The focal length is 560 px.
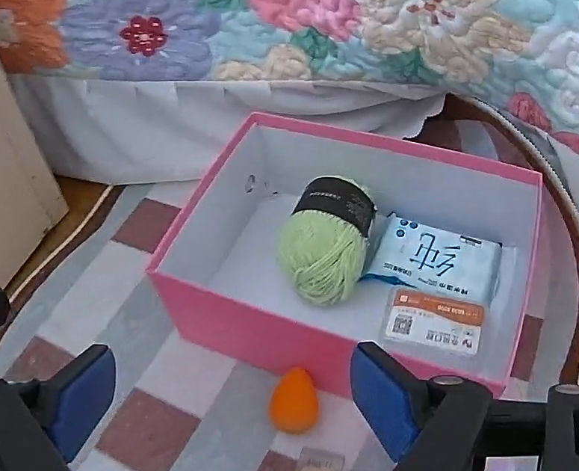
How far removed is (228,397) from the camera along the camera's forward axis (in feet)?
1.493

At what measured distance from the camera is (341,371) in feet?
1.339

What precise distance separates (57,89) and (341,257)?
0.362 metres

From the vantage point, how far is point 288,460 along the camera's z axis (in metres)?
0.416

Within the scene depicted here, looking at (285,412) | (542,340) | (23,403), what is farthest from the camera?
(542,340)

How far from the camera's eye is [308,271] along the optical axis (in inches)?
18.53

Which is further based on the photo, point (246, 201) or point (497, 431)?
point (246, 201)

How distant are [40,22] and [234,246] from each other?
1.006 ft

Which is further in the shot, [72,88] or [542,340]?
[72,88]

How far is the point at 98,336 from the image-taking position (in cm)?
50.3

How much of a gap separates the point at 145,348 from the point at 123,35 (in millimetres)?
310

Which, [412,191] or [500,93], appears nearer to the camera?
[500,93]

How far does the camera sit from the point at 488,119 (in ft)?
1.590

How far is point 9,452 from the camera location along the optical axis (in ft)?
0.214

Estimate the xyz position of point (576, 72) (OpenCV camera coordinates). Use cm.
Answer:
(21.4, -11.8, 36.0)

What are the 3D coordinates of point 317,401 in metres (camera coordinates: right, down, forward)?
(0.024, 0.137, 0.448)

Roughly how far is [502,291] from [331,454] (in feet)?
0.718

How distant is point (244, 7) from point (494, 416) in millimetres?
507

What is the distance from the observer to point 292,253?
0.478 metres

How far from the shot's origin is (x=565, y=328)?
0.464 metres

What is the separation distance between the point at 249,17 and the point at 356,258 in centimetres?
26.0

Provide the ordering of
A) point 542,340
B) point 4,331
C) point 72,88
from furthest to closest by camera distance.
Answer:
point 72,88, point 4,331, point 542,340

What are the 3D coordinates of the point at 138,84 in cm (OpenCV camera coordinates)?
(-15.8, -16.0, 56.1)
